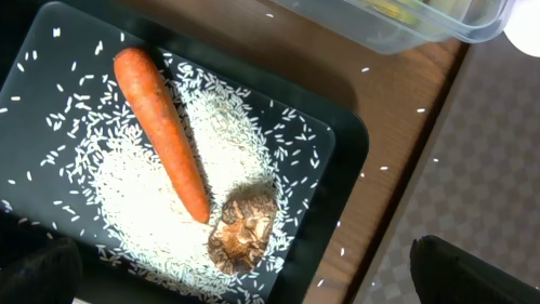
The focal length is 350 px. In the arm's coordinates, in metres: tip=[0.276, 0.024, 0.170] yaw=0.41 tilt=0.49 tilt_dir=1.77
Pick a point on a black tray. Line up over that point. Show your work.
Black tray: pixel (22, 12)
Spot straight below the gripper: (219, 179)
Offset right in the picture ≈ -0.142 m
Offset up in the picture ≈ 0.120 m
Picture right, in the arm's axes = (cos(yaw), sin(yaw)) = (cos(0.41), sin(0.41)) = (0.917, 0.399)
Picture up, in the arm's axes = (-sin(yaw), cos(yaw)) = (-0.399, 0.917)
Move = offset right × picture right + offset up × picture up = -0.142 × (0.917, 0.399) + 0.120 × (-0.399, 0.917) = (-0.178, 0.053) m
Target = tip + move = (0.276, 0.024) + (-0.178, 0.053) = (0.098, 0.077) m
Distance to move = √((-0.178)² + 0.053²) = 0.186 m
Lined up to begin with (within 0.02 m)? 0.186 ≥ 0.02, so no
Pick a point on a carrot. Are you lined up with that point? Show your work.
Carrot: pixel (137, 75)
Spot straight below the gripper: (219, 179)
Offset right in the picture ≈ -0.056 m
Offset up in the picture ≈ 0.074 m
Picture right, in the arm's axes = (cos(yaw), sin(yaw)) = (cos(0.41), sin(0.41)) = (0.917, 0.399)
Picture up, in the arm's axes = (-sin(yaw), cos(yaw)) = (-0.399, 0.917)
Move = offset right × picture right + offset up × picture up = -0.056 × (0.917, 0.399) + 0.074 × (-0.399, 0.917) = (-0.081, 0.046) m
Target = tip + move = (0.276, 0.024) + (-0.081, 0.046) = (0.195, 0.070) m
Distance to move = √((-0.081)² + 0.046²) = 0.093 m
Lined up (within 0.02 m)? 0.093 ≥ 0.02, so no
